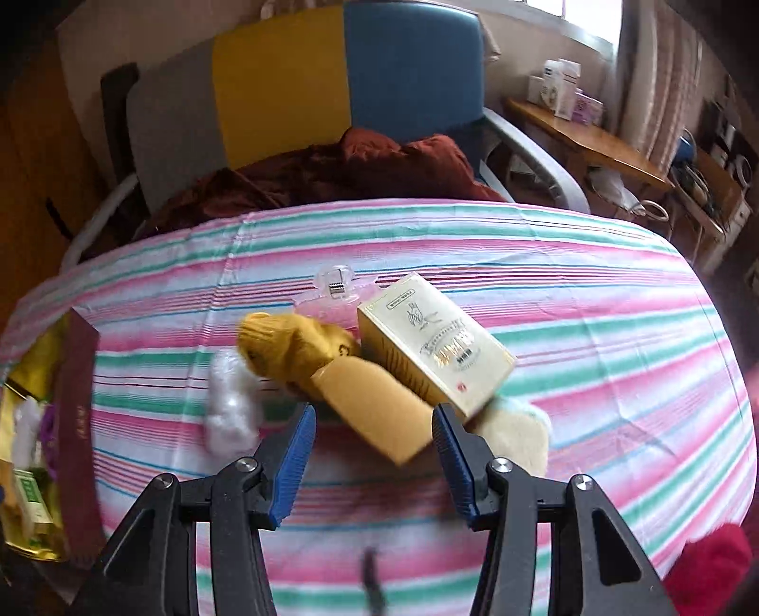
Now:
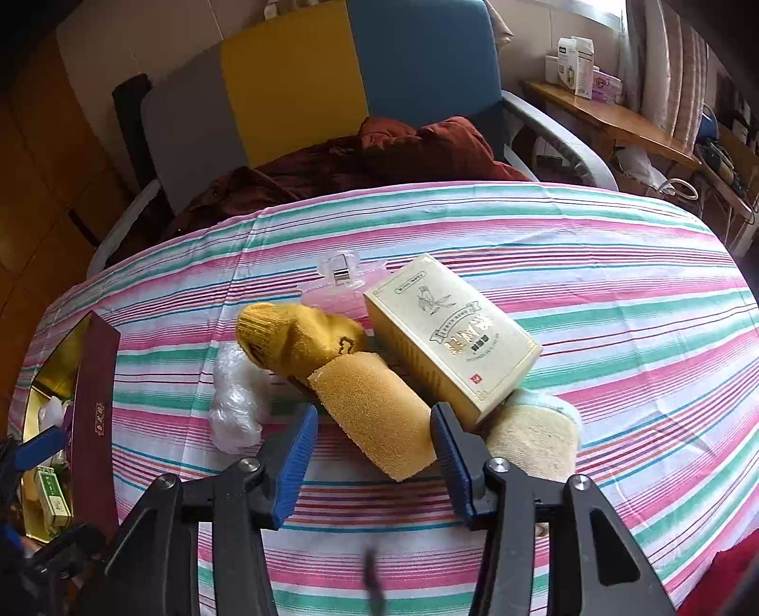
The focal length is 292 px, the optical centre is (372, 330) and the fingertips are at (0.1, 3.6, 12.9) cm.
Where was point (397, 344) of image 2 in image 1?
[388, 354]
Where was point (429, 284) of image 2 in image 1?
[418, 301]
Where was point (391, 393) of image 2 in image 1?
[392, 396]
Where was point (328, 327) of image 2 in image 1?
[326, 335]
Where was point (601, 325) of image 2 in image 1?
[568, 340]
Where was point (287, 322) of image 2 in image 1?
[290, 331]
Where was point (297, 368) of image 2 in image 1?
[296, 375]
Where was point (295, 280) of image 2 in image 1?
[282, 289]
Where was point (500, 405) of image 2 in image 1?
[481, 410]
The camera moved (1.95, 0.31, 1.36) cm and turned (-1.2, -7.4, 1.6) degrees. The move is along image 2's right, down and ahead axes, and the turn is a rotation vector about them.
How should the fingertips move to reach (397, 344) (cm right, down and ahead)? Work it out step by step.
Same point in image 1: (388, 354)
Lens distortion: small
With the camera's turn undone = (388, 354) rotated by (1.2, 7.4, -1.6) degrees = (427, 347)
Parallax in x = 427 − 397 = 30 px
Pixels from centre = 427 − 372 = 55 px
Depth = (focal length × move right − pixels from centre × move ahead) ÷ parallax = (292 × 1.95 − 55 × 1.36) ÷ 30 = (569.4 − 74.8) ÷ 30 = 494.6 ÷ 30 = 16.5 cm
Right of the camera = (x − centre x) × depth ÷ focal length = (397 − 372) × 16.5 ÷ 292 = 1.4 cm
Down from the camera = (y − centre y) × depth ÷ focal length = (344 − 330) × 16.5 ÷ 292 = 0.8 cm
From the fingertips = (right, down, depth) − fingertips = (1.4, 0.8, 16.5) − (0.1, 3.6, 12.9) = (1.3, -2.8, 3.6) cm
Would closing now pinch that exact spot? no
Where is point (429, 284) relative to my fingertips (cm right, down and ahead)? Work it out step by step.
Same point in image 1: (418, 301)
Lens distortion: small
With the camera's turn undone = (418, 301) rotated by (1.2, 7.4, -1.6) degrees = (457, 292)
Parallax in x = 457 − 429 = 28 px
Pixels from centre = 457 − 372 = 85 px
Depth = (focal length × move right − pixels from centre × move ahead) ÷ parallax = (292 × 1.95 − 85 × 1.36) ÷ 28 = (569.4 − 115.6) ÷ 28 = 453.8 ÷ 28 = 16.2 cm
Right of the camera = (x − centre x) × depth ÷ focal length = (429 − 372) × 16.2 ÷ 292 = 3.2 cm
Down from the camera = (y − centre y) × depth ÷ focal length = (284 − 330) × 16.2 ÷ 292 = -2.6 cm
From the fingertips = (right, down, depth) − fingertips = (3.2, -2.6, 16.2) − (0.1, 3.6, 12.9) = (3.1, -6.2, 3.3) cm
Would closing now pinch that exact spot? no
